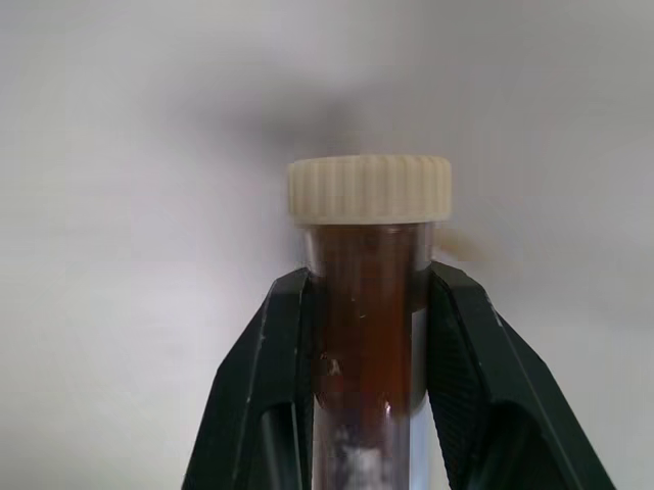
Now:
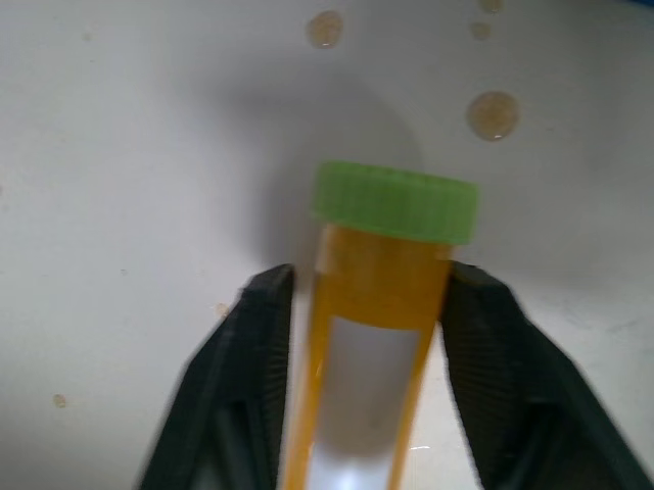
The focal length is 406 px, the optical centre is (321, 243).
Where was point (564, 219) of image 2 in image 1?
[58, 135]
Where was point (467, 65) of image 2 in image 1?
out of view
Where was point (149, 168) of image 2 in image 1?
out of view
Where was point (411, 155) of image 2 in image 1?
out of view
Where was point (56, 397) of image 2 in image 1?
out of view
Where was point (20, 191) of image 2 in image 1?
out of view
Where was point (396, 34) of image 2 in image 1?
out of view
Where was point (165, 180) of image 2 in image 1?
out of view
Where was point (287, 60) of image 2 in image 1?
out of view
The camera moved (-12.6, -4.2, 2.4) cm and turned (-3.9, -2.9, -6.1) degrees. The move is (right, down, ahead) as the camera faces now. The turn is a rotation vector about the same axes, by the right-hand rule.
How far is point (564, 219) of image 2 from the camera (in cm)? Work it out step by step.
Same point in image 1: (58, 135)
Lens distortion: small
Corrected for the turn = (58, 135) rotated by (3.9, 2.9, 6.1) degrees = (95, 82)
Parallax in x = 95 − 564 = -469 px
Pixels from centre = 95 − 321 = -226 px
Depth = (focal length × move right − pixels from centre × move ahead) / parallax = (406 × (-12.6) − (-226) × 2.4) / (-469) = (-5115.6 − (-542.4)) / (-469) = -4573.2 / (-469) = 9.8 cm
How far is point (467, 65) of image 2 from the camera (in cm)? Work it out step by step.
Same point in image 1: out of view, so can't triangulate
Depth by eye ≈ 9.4 cm
